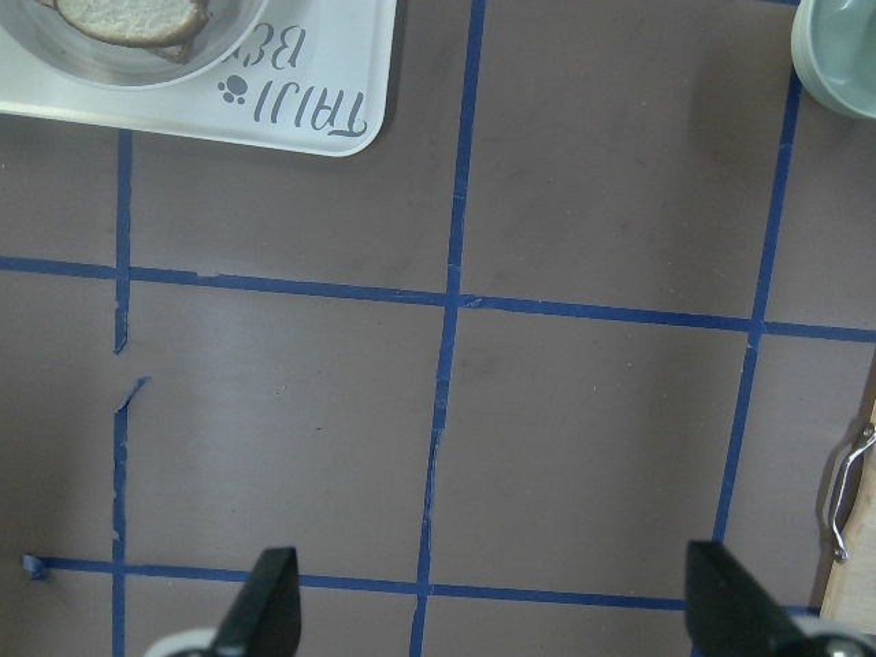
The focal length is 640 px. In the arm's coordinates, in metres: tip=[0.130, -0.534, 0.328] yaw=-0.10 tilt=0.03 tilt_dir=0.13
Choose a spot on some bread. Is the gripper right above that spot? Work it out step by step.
Bread: pixel (134, 23)
Going straight down, the gripper lands at: (443, 358)
Offset right in the image ≈ -0.196 m
Offset up in the image ≈ 0.232 m
Image right, in the arm's axes = (cos(yaw), sin(yaw)) = (cos(-0.10), sin(-0.10)) = (0.995, -0.100)
Image up, in the arm's axes = (-sin(yaw), cos(yaw)) = (0.100, 0.995)
Move = offset right · image right + offset up · image up = -0.196 · (0.995, -0.100) + 0.232 · (0.100, 0.995) = (-0.172, 0.250) m
New position = tip + move = (0.130, -0.534) + (-0.172, 0.250) = (-0.042, -0.284) m
Length of the move = √((-0.172)² + 0.250²) = 0.303 m
Lined up (within 0.02 m)? 0.303 ≥ 0.02, so no
